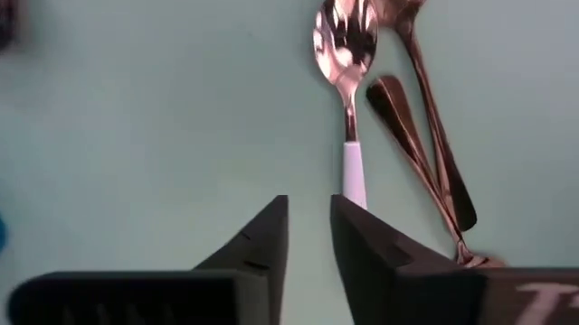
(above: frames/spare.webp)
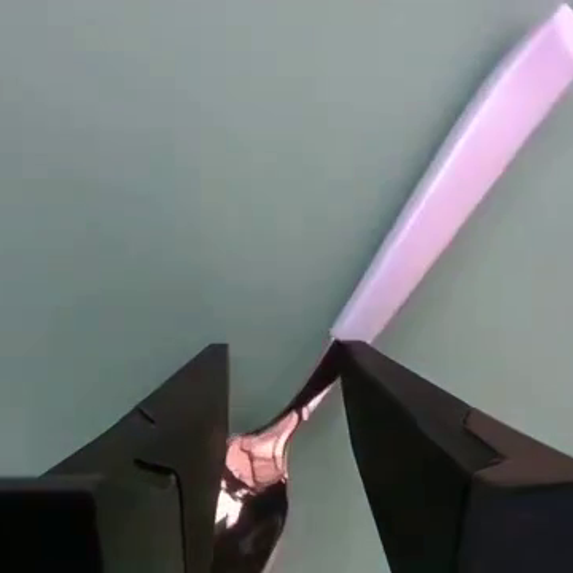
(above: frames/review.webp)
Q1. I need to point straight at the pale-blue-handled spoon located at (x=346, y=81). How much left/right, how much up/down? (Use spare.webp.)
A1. 18mm right, then 43mm up

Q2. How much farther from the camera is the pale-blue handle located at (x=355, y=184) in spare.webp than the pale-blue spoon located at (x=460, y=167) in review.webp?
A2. 46mm

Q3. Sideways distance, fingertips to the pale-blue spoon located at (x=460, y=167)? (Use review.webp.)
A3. 36mm right

